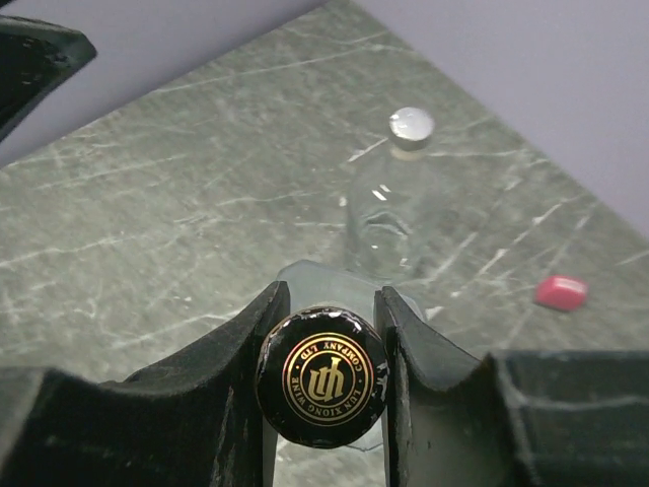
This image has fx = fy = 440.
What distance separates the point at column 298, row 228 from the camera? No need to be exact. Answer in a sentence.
From where the picture was taken, the point at column 298, row 228 is about 55 cm away.
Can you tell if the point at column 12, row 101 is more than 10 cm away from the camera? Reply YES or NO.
YES
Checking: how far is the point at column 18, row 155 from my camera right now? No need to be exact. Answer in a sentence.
The point at column 18, row 155 lies at roughly 61 cm from the camera.
